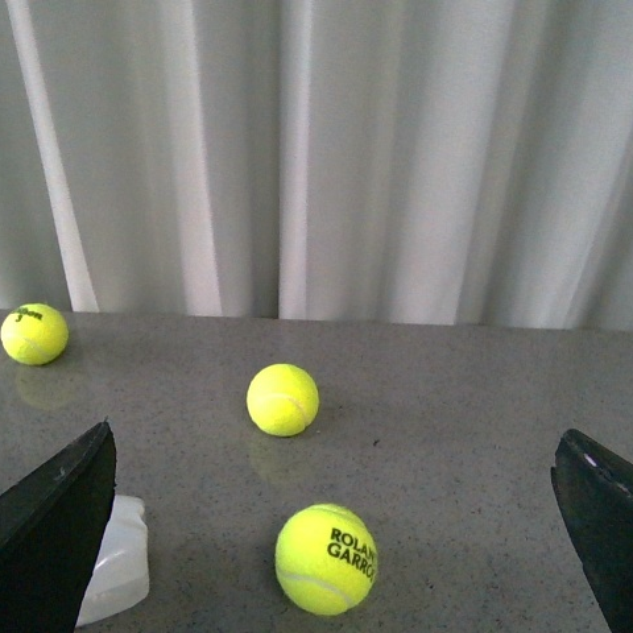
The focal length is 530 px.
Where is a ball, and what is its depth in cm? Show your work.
Pixel: (327, 561)
Endpoints: (276, 559), (376, 559)
Apparent size = 376 − 276 = 100 px
Actual size ≈ 6.6 cm
Distance from the camera = focal length × actual size / apparent size = 530 × 6.6 / 100 = 35.0 cm
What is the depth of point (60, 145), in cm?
59.2
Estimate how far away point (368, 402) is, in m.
0.554
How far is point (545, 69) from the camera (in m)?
0.566
